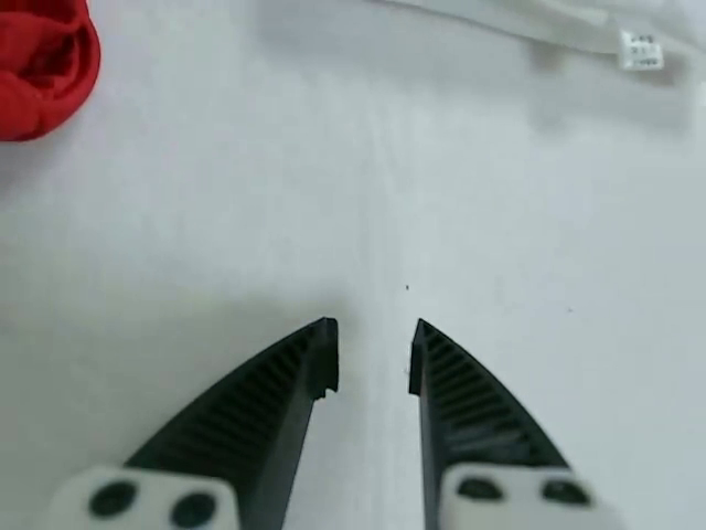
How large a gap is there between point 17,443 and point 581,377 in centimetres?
15.8

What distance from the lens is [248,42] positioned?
14.6cm

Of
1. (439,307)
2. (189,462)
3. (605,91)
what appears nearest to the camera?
(189,462)

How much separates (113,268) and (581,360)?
0.464 feet

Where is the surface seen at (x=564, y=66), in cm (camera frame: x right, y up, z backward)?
(7.0, 6.9, -17.4)

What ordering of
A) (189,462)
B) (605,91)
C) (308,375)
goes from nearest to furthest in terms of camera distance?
(189,462), (308,375), (605,91)

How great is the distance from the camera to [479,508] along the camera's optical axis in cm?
7.2

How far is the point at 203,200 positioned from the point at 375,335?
2.40 inches

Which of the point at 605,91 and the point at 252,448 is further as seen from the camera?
the point at 605,91

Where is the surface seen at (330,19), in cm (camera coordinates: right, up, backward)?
(-1.0, 7.6, -15.4)

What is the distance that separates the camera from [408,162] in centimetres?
15.4

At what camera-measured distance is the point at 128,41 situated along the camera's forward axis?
5.38 inches

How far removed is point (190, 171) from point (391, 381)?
0.266 ft

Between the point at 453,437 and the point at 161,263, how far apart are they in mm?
87

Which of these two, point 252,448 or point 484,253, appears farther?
point 484,253

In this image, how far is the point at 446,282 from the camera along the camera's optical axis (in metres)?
0.152

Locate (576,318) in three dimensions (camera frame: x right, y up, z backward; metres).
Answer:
(0.069, -0.017, -0.162)

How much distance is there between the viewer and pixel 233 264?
13.6cm

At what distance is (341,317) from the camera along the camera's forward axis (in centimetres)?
14.2

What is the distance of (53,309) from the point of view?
0.123m

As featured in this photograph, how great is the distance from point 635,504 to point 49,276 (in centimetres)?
18.4

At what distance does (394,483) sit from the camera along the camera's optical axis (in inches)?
5.50

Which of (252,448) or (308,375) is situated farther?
(308,375)
